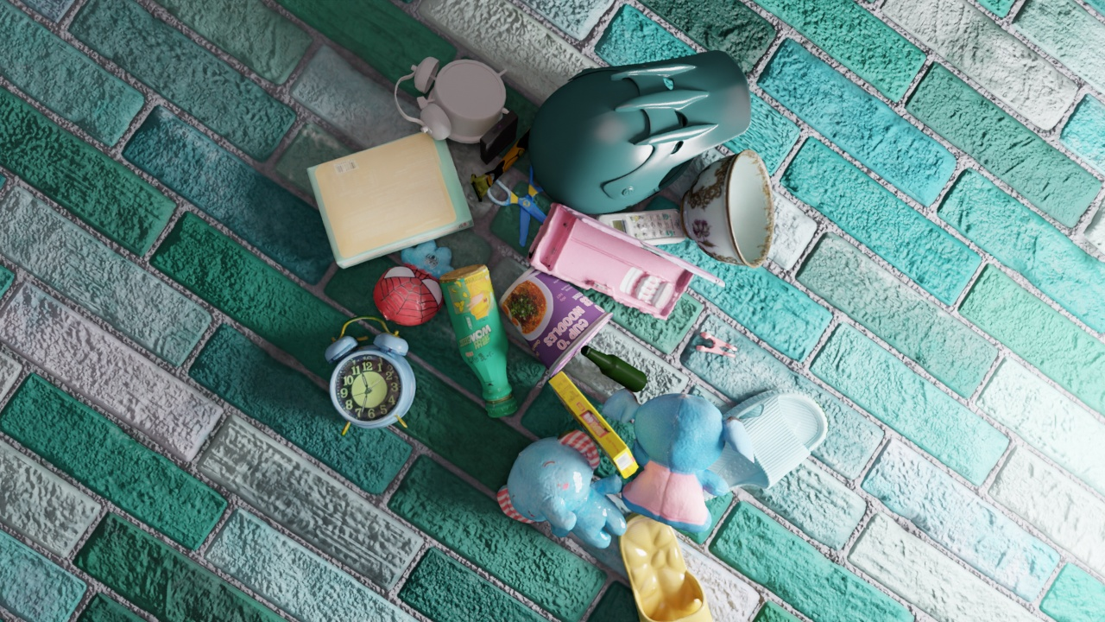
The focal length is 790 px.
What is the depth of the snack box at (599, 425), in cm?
106.6
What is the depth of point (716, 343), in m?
1.133
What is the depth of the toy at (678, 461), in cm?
107.7
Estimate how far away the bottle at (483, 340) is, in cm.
108.6
